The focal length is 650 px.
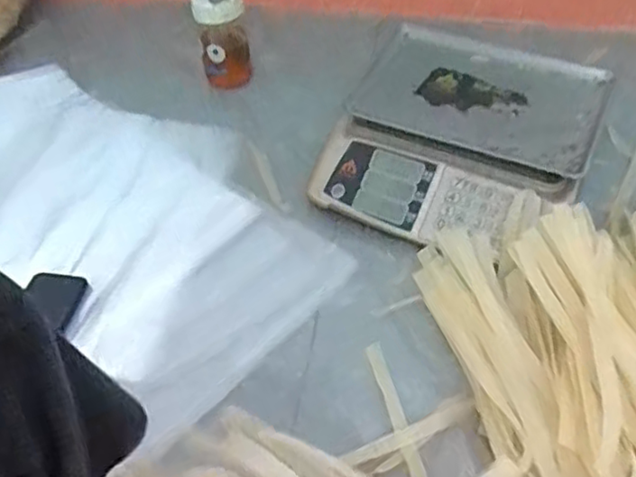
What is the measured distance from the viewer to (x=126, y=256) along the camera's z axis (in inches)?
33.85

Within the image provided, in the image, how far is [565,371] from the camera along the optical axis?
66.8 centimetres

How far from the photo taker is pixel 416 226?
0.856 meters

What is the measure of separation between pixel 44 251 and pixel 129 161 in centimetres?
17.4

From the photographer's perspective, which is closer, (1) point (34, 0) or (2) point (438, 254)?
(2) point (438, 254)

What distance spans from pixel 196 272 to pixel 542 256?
42.9cm

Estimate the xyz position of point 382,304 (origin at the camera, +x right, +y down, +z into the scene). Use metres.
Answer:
(0.079, 0.081, 0.806)

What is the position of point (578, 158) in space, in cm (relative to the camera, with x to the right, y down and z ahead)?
(32.8, -10.1, 82.0)

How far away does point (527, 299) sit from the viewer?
73.7cm

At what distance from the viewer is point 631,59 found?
113.6 cm

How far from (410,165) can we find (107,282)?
427 mm

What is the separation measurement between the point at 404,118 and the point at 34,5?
2.341ft

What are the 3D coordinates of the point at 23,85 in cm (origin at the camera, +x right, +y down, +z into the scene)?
(-49.4, -25.7, 109.2)

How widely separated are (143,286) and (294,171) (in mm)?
265

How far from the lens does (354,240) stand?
0.871 metres

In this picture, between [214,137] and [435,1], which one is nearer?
[214,137]

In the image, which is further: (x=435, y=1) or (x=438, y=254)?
(x=435, y=1)

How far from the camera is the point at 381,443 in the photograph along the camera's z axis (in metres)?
0.684

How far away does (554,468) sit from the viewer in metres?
0.618

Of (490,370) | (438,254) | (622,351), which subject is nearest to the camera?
(622,351)

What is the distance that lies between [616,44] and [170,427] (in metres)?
1.006

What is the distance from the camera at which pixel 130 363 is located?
30.28 inches

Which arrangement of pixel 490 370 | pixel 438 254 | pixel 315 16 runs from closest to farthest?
pixel 490 370
pixel 438 254
pixel 315 16
